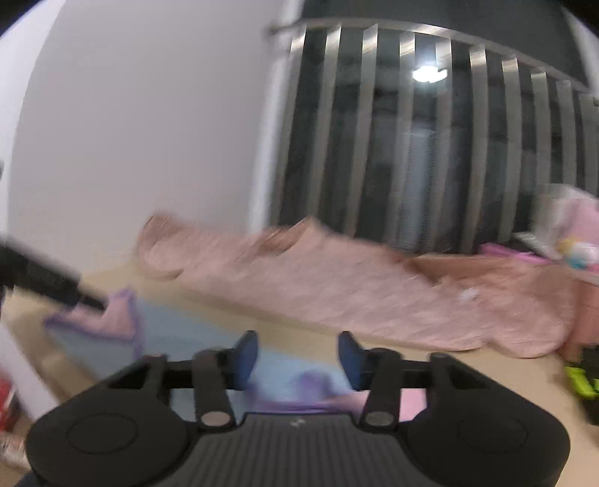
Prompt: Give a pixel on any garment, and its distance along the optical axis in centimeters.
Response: [180, 330], 29.6 centimetres

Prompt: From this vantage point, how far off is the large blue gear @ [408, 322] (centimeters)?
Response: I'd need a view that shows the large blue gear, and this one doesn't.

